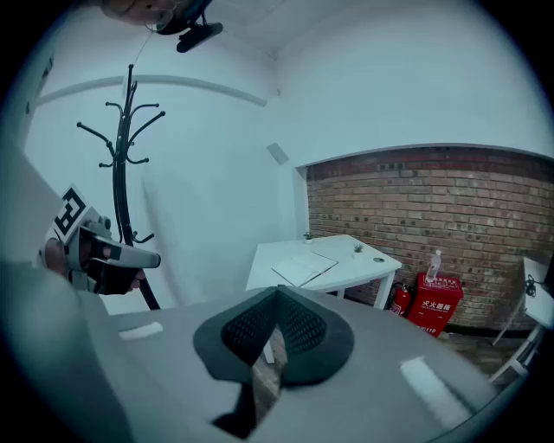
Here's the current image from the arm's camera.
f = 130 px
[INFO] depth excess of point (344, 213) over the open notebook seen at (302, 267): 44.8 centimeters
